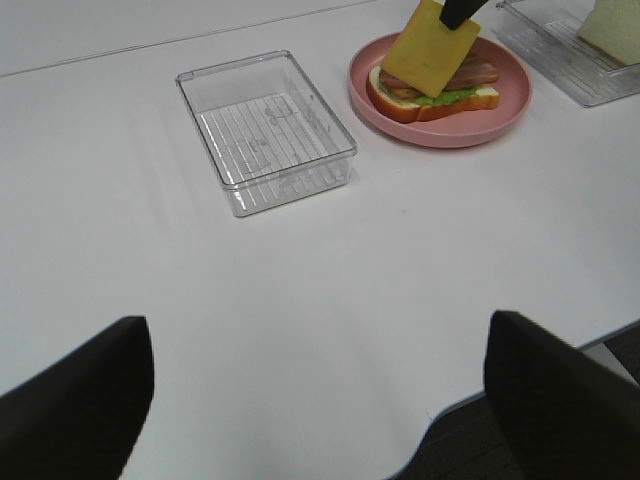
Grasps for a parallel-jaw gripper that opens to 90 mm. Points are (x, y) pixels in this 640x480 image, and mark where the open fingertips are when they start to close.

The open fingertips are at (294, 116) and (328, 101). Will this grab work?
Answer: Yes

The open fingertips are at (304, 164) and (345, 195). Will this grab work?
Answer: Yes

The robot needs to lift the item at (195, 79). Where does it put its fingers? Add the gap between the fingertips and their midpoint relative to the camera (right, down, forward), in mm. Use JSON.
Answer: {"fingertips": [[199, 177], [227, 167]], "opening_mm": 30, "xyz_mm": [-104, -45, 489]}

